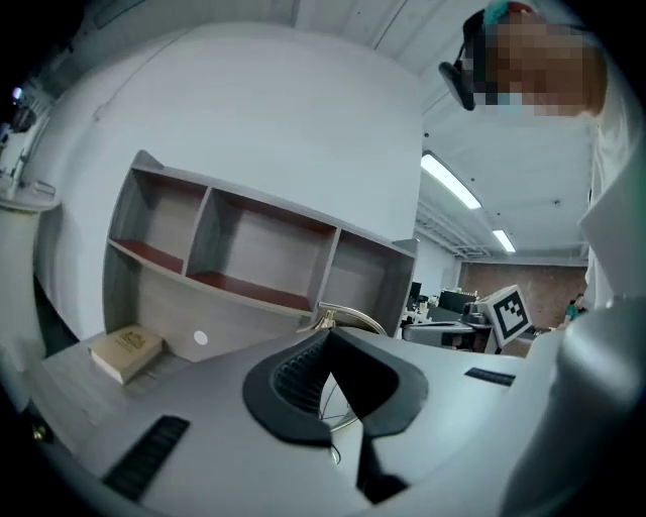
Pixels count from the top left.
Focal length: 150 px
**Tell me: the spot at (459,230) or the spot at (187,296), which is nearer the camera?**
The spot at (187,296).

**Range to the spot at (224,239)? Give it in centimetres.**
The camera is 41.6 centimeters from the spot at (224,239).

**Say the depth of the spot at (386,308). Give it in centimetres.**
Depth: 48.8 centimeters.

**What distance is the spot at (384,320) from the camera at? Give it in centimetres.**
It's roughly 47.6 centimeters from the lens.

**What is the depth value of the spot at (204,157)? Give it in centimetres.**
I'd say 38.8 centimeters.

**How far away does the spot at (281,319) sit from the point where this was shot? Give it in centimetres.**
Around 45.9 centimeters.

